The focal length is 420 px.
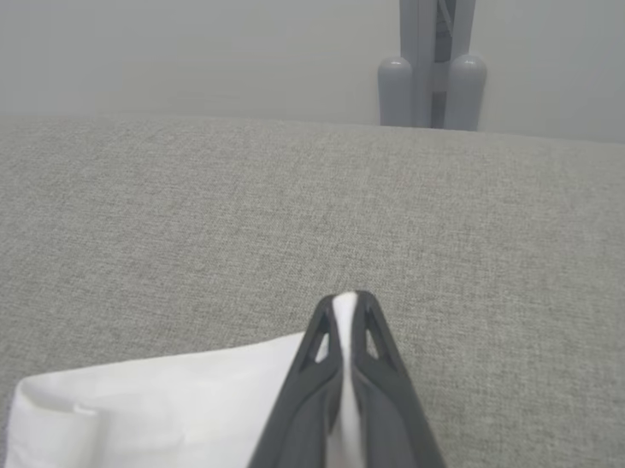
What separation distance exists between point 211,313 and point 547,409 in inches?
4.77

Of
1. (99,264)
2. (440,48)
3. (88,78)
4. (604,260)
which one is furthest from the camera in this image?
(88,78)

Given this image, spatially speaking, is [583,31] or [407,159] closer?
[407,159]

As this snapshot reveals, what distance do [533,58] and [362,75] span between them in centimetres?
17.0

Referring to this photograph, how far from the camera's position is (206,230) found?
19.6 centimetres

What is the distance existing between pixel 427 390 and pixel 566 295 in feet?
0.206

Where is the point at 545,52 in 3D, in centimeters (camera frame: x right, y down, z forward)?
(21.9, -17.1, 39.2)

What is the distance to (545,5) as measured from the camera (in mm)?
364

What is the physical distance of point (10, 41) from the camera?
2.048 feet

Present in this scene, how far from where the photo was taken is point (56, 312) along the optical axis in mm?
182

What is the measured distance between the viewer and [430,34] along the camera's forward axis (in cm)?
41.3

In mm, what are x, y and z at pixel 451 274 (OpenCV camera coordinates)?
(53, 15, 158)

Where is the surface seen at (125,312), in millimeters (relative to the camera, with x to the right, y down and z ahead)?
(-76, 33, 176)

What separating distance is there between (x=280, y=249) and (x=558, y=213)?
118 millimetres

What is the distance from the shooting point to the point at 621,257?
0.494ft

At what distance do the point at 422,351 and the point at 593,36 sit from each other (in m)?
0.377

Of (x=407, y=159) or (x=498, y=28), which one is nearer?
(x=407, y=159)

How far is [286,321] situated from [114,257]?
93 mm

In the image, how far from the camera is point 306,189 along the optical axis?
20.3 cm

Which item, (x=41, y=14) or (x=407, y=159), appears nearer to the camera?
(x=407, y=159)

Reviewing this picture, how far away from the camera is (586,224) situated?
16.4cm

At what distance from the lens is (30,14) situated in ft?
1.896

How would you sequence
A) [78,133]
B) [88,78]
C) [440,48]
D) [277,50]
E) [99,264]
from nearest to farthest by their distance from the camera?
[99,264]
[78,133]
[440,48]
[277,50]
[88,78]
